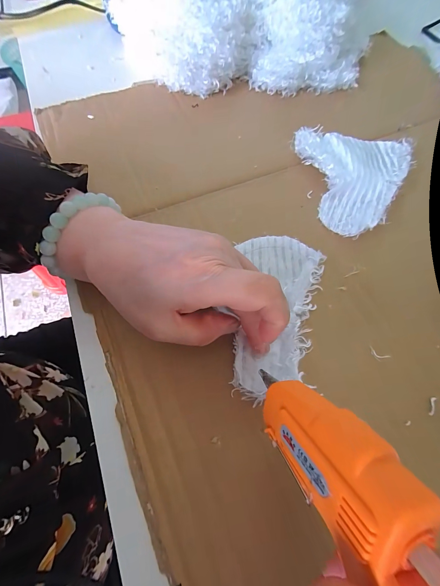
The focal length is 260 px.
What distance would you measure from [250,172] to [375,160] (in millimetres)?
129

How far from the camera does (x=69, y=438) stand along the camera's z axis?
0.237 meters

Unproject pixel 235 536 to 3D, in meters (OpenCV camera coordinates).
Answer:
(0.009, 0.145, 0.157)

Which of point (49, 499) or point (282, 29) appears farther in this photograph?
point (282, 29)

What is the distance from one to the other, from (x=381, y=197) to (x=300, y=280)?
0.125 meters

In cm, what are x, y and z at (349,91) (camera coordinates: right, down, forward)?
(16.6, -25.8, 33.6)

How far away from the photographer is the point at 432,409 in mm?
188

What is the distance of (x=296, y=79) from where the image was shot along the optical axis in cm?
31.7

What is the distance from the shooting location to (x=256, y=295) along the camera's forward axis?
0.428 ft

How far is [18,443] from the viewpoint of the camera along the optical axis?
169 mm

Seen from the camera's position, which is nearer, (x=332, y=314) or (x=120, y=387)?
(x=120, y=387)

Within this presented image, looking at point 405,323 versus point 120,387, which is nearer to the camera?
point 120,387

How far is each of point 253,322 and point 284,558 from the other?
136mm

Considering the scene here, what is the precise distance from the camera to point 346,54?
343mm

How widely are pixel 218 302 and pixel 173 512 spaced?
135 millimetres

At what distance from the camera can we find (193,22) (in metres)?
0.281

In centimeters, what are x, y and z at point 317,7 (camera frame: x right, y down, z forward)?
(10.6, -31.2, 28.7)

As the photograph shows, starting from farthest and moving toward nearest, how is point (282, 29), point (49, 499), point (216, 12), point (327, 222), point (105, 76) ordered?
point (105, 76)
point (282, 29)
point (216, 12)
point (327, 222)
point (49, 499)

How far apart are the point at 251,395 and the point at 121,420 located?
0.091m

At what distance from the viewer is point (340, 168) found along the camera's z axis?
254 mm

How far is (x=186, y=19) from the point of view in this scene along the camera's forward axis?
28.1 cm

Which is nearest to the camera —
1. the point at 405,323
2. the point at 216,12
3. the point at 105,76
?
the point at 405,323

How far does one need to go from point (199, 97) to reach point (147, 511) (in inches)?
16.00
